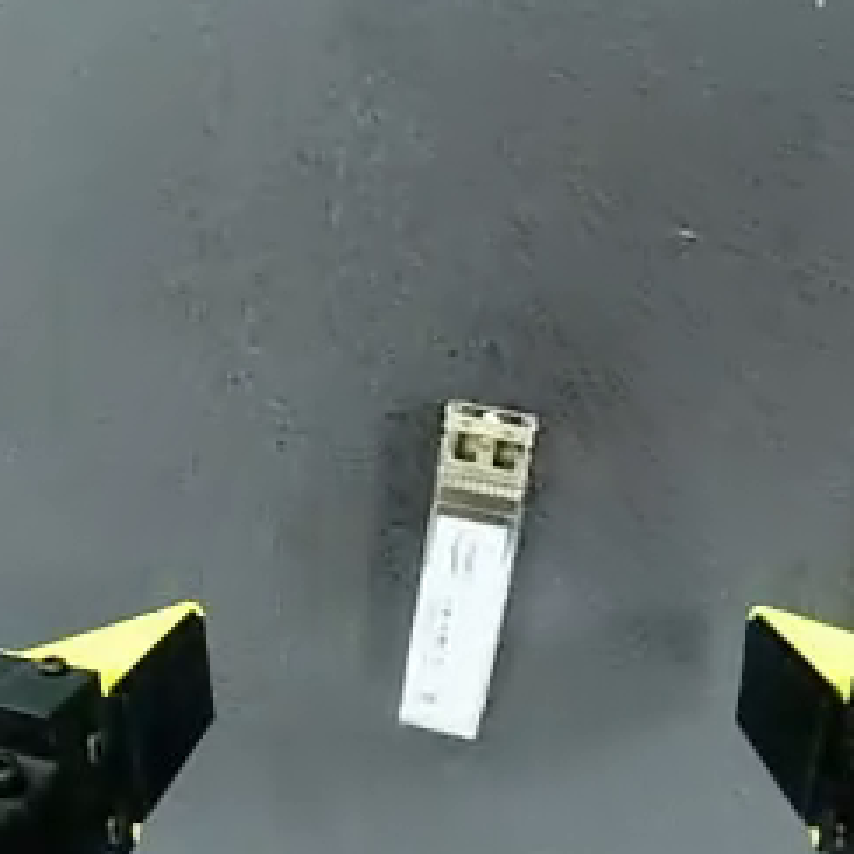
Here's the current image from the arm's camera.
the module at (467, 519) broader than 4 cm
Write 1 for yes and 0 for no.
0
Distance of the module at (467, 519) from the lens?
0.116 m
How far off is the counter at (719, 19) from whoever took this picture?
0.120 m
